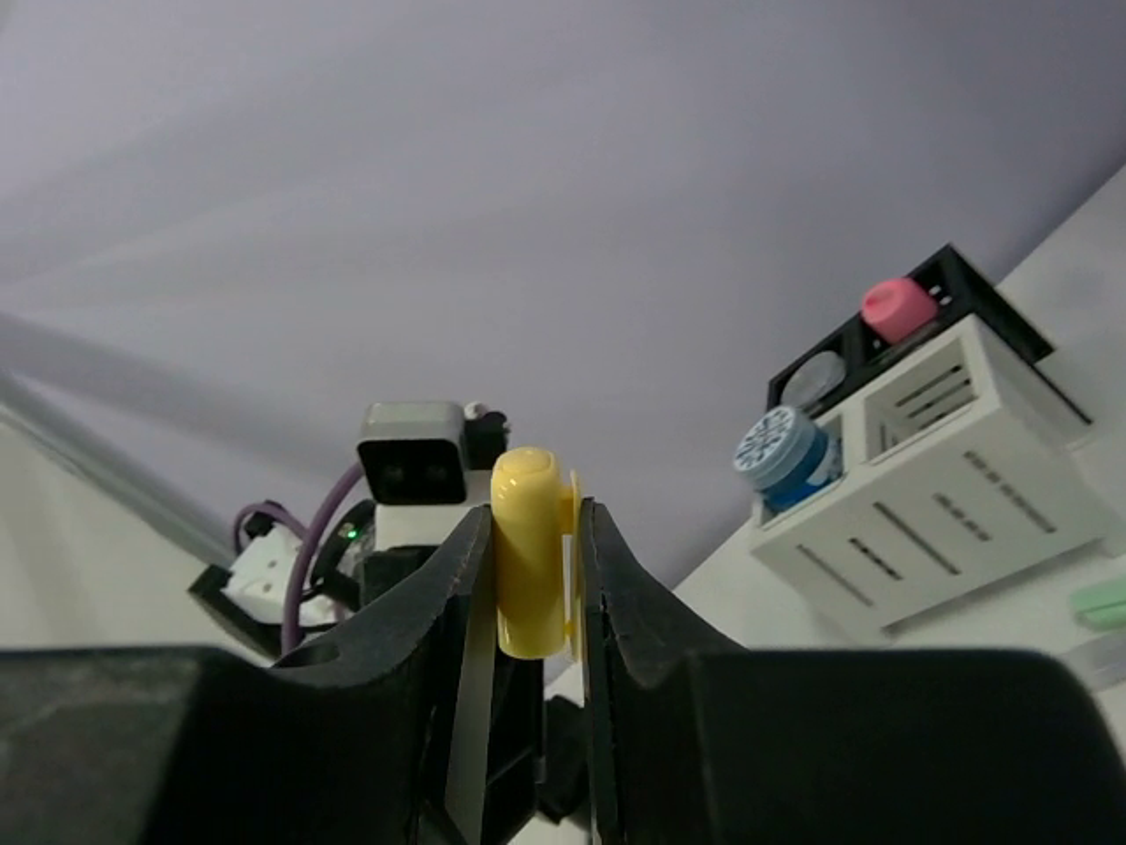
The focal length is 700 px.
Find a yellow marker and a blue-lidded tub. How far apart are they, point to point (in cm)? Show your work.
Yellow marker: at (530, 502), depth ≈ 13.0 cm
Blue-lidded tub: at (787, 456), depth ≈ 46.8 cm
Difference across the image ≈ 15.6 cm
Depth difference = 46.8 − 13.0 = 33.8 cm
Straight-line distance = √(difference across the image² + depth difference²) = √(15.6² + 33.8²) = 37.2 cm
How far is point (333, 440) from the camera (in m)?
0.81
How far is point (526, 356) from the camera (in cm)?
75.9
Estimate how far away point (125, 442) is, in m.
0.83
